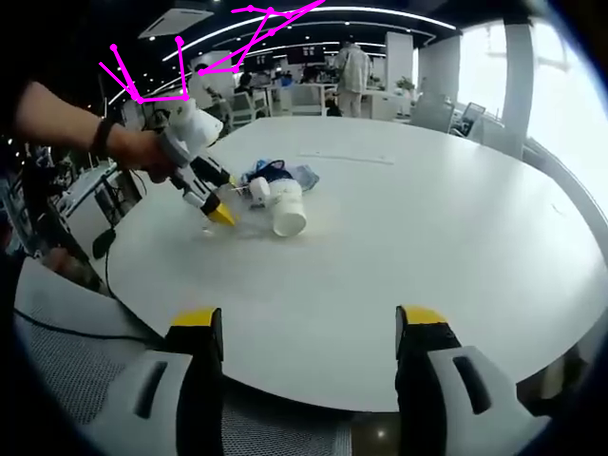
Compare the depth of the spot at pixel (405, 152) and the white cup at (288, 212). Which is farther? spot at pixel (405, 152)
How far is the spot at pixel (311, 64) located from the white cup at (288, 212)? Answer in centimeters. 321.9
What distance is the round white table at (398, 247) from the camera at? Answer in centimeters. 29.5
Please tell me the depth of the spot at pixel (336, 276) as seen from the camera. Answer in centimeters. 26.6
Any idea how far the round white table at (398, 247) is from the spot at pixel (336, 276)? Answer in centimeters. 11.5
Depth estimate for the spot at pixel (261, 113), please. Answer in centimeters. 282.3
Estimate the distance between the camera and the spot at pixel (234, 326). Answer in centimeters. 21.5
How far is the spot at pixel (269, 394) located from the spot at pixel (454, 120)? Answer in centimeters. 263.8
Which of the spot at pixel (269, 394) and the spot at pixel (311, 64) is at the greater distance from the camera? spot at pixel (311, 64)
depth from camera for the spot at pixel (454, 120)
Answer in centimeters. 159.9
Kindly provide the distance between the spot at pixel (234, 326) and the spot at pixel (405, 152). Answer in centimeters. 67.9
